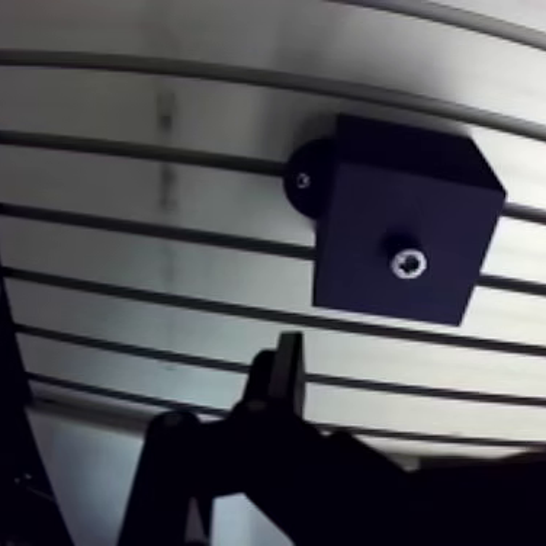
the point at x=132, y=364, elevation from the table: 0 inches
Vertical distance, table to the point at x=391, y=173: 3 inches
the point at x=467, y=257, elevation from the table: 3 inches
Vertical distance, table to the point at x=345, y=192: 3 inches
